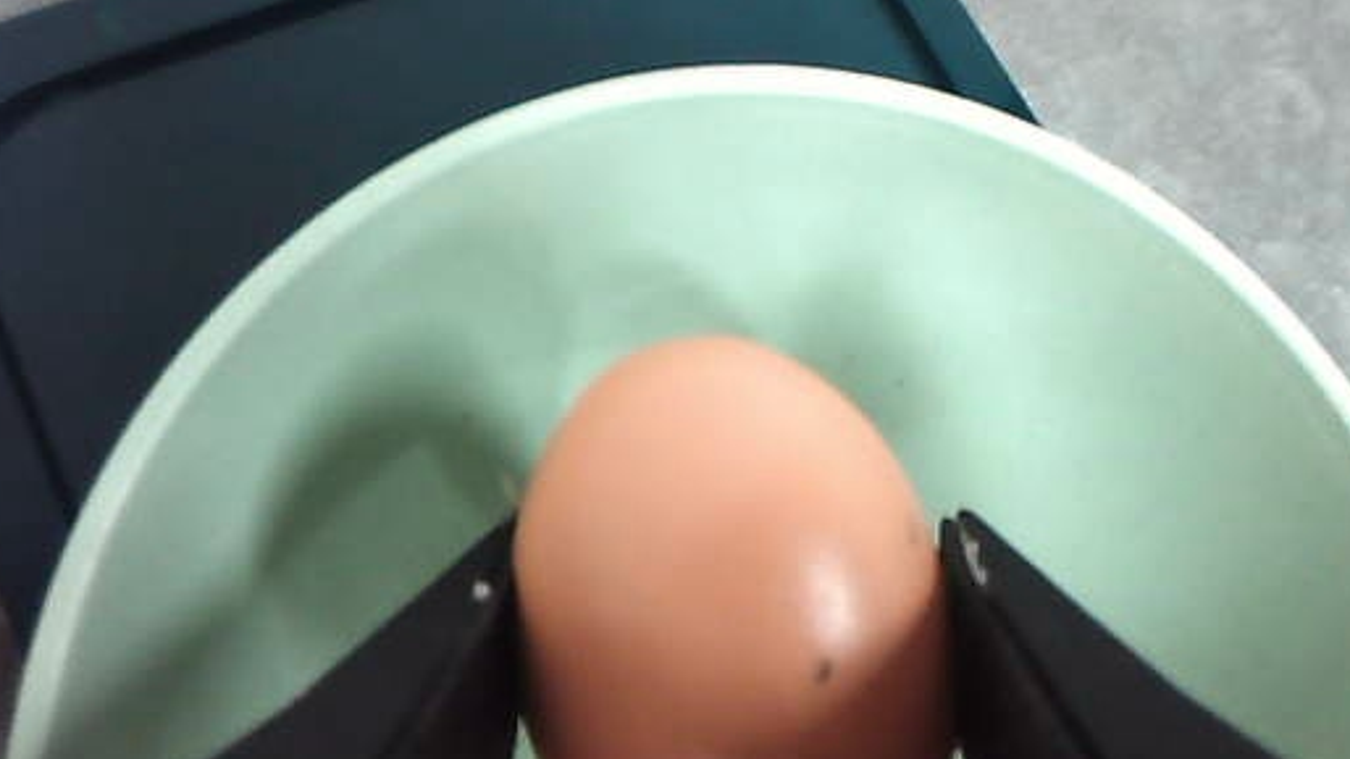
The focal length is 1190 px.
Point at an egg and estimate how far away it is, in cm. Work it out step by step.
Location: (734, 613)
Opposite edges: (523, 638), (944, 604)
Span in pixels = √((944 − 523)² + (638 − 604)²) = 422 px
Real span ≈ 3.8 cm
Distance from the camera = focal length × real span / span in pixels = 1190 × 3.8 / 422 = 10.7 cm
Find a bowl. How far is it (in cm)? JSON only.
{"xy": [1072, 368], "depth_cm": 14.6}
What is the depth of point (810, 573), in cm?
10.1
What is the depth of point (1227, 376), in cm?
13.4
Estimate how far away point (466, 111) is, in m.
0.190
